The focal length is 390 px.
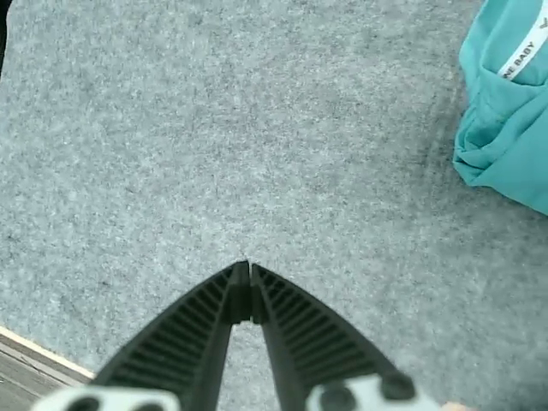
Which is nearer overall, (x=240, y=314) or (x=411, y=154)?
(x=240, y=314)

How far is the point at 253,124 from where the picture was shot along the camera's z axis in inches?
10.67

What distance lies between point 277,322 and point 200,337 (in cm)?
2.0

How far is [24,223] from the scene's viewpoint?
312 mm

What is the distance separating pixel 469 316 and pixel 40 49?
0.361m

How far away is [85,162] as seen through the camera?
0.973ft

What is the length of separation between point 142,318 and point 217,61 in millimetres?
202

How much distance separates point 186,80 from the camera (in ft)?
0.898

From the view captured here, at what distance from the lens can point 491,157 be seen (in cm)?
23.5

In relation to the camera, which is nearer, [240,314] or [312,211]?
[240,314]

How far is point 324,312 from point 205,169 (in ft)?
0.639

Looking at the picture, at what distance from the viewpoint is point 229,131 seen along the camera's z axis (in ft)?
0.902

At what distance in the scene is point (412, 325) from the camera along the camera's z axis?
0.268 meters

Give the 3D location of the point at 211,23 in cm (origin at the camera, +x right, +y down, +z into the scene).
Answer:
(-3.8, -12.1, 26.6)

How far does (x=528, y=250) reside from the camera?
0.806ft

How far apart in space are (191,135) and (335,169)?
4.13 inches

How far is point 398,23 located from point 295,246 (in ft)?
0.523

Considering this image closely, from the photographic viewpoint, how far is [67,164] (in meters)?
0.299

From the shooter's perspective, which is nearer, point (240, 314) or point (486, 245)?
point (240, 314)

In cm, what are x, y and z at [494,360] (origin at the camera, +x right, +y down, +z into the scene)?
(14.9, 10.3, 25.5)

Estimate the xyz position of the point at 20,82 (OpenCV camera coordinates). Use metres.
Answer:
(-0.190, -0.092, 0.302)
